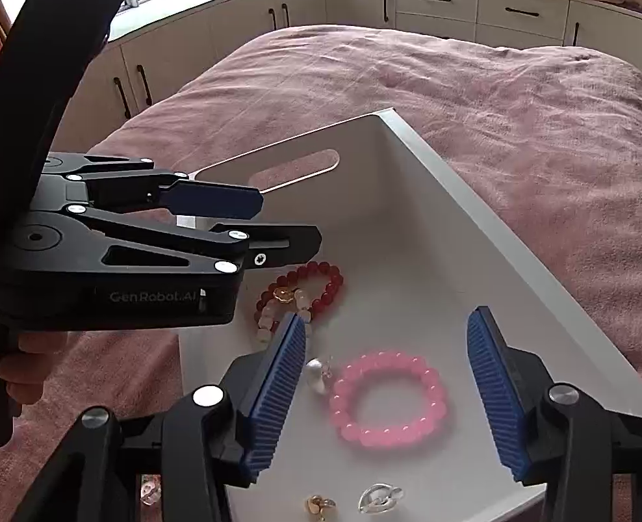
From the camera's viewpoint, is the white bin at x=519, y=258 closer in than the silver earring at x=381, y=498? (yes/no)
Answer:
Yes.
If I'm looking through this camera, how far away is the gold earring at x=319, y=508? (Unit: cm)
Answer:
Around 21.0cm.
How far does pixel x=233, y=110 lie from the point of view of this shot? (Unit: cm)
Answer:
Around 53.9cm.
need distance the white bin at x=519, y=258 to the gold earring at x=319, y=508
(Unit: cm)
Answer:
Around 18.5cm.
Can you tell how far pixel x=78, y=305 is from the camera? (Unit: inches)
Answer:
Around 3.8in.
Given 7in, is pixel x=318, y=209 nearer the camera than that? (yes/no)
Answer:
No.
